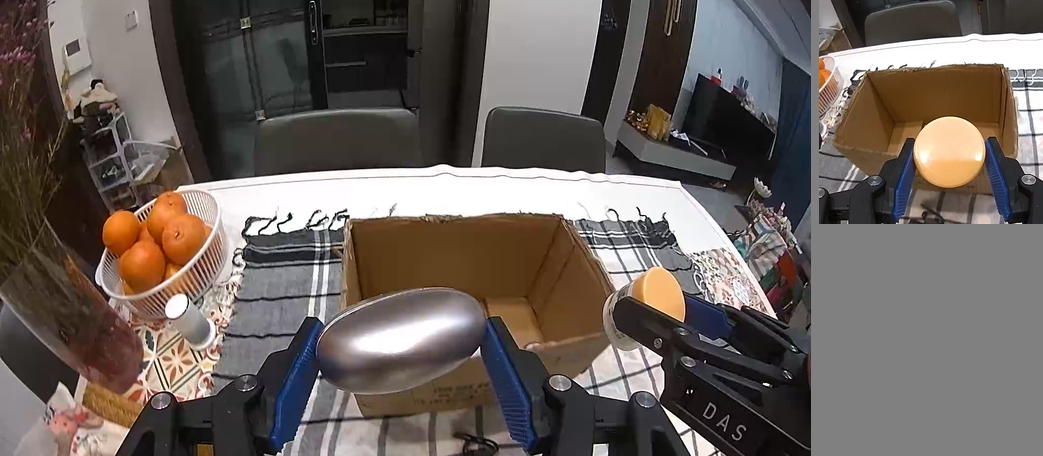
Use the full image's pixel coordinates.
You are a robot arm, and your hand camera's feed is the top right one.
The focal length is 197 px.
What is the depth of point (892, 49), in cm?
65.5
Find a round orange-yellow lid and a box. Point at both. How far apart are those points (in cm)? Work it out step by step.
Round orange-yellow lid: at (949, 151), depth: about 10.1 cm
Box: at (870, 95), depth: about 32.5 cm
Difference across the image: about 14.1 cm
Depth difference = 32.5 - 10.1 = 22.4 cm
Distance = sqrt(difference across the image^2 + depth difference^2) = sqrt(14.1^2 + 22.4^2) = 26.5 cm
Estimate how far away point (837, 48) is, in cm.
154.3
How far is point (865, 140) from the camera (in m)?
0.296
